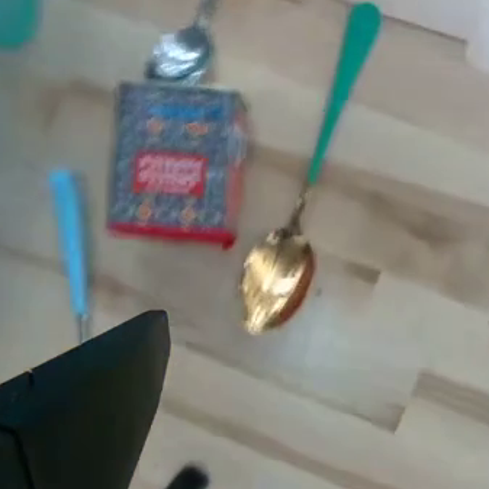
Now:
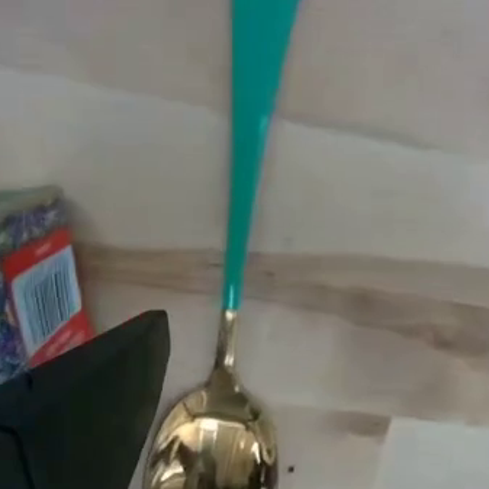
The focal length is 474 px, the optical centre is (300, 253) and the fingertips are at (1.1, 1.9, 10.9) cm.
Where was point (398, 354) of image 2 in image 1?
[390, 233]
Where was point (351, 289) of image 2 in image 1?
[372, 191]
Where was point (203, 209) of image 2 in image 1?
[307, 134]
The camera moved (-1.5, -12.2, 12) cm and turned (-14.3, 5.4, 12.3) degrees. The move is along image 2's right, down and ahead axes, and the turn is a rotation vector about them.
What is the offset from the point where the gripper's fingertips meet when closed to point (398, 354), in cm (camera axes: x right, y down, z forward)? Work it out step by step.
Same point in image 1: (390, 233)
Lens distortion: small
Without the rotation = (390, 233) rotated by (14.3, -5.4, -12.3) degrees = (328, 98)
Parallax in y = 98 - 354 = -256 px
Pixels from centre = 98 - 253 = -155 px
Depth = (focal length * move down - pixels from centre * move ahead) / parallax = (474 * (-12.2) - (-155) * 12) / (-256) = (-5782.8 - (-1860)) / (-256) = -3922.8 / (-256) = 15.3 cm
Right of the camera = (x - centre x) * depth / focal length = (398 - 300) * 15.3 / 474 = 3.2 cm
Down from the camera = (y - centre y) * depth / focal length = (354 - 253) * 15.3 / 474 = 3.3 cm
From the fingertips = (right, down, depth) - fingertips = (3.2, 3.3, 15.3) - (1.1, 1.9, 10.9) = (2.1, 1.4, 4.4) cm
Between the fingers? no
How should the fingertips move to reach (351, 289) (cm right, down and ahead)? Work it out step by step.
Same point in image 1: (372, 191)
Lens distortion: small
Without the rotation = (372, 191) rotated by (14.3, -5.4, -12.3) degrees = (301, 56)
Parallax in y = 56 - 289 = -233 px
Pixels from centre = 56 - 253 = -197 px
Depth = (focal length * move down - pixels from centre * move ahead) / parallax = (474 * (-12.2) - (-197) * 12) / (-233) = (-5782.8 - (-2364)) / (-233) = -3418.8 / (-233) = 14.7 cm
Right of the camera = (x - centre x) * depth / focal length = (351 - 300) * 14.7 / 474 = 1.6 cm
Down from the camera = (y - centre y) * depth / focal length = (289 - 253) * 14.7 / 474 = 1.1 cm
From the fingertips = (right, down, depth) - fingertips = (1.6, 1.1, 14.7) - (1.1, 1.9, 10.9) = (0.5, -0.8, 3.8) cm
Between the fingers? no
